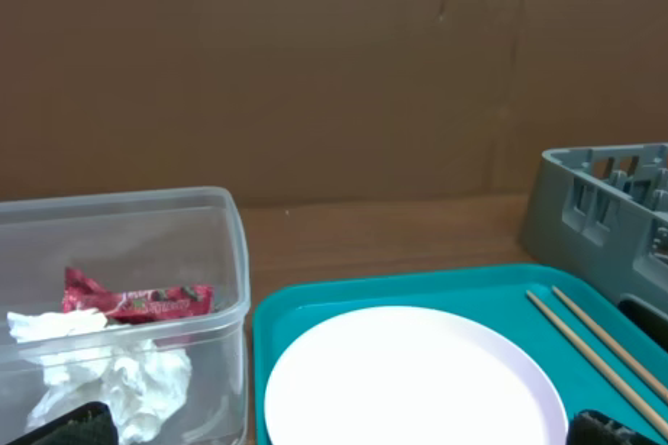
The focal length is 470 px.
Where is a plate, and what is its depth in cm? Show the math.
Position in the image: (418, 419)
Edge pixels: (264, 413), (564, 413)
Apparent size = 564 - 264 = 300 px
Real size: about 18.3 cm
Distance from the camera = focal length * real size / apparent size = 470 * 18.3 / 300 = 28.7 cm
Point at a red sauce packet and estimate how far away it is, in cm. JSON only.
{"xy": [141, 306], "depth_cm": 34.1}
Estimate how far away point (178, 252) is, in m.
0.39
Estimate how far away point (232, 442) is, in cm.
28.0
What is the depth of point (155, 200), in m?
0.37
